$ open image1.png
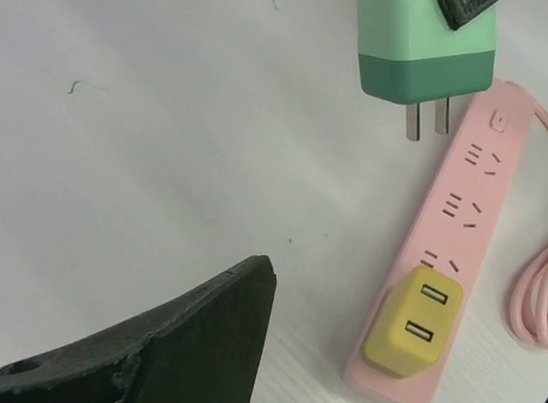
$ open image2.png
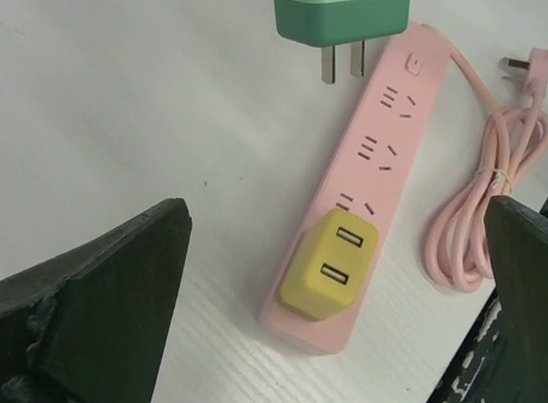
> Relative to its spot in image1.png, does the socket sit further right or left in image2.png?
left
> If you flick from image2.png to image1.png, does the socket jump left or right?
right
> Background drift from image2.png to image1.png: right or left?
right
